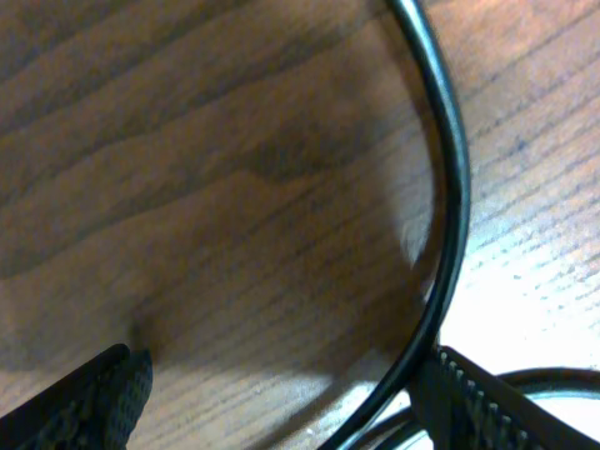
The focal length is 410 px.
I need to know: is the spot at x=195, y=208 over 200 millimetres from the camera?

No

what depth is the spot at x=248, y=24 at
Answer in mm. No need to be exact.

Approximately 77 millimetres

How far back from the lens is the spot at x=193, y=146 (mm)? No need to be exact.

Approximately 83 millimetres

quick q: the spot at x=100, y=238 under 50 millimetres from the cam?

No

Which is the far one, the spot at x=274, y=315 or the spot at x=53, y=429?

The spot at x=274, y=315

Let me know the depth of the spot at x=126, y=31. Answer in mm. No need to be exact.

Approximately 77 millimetres

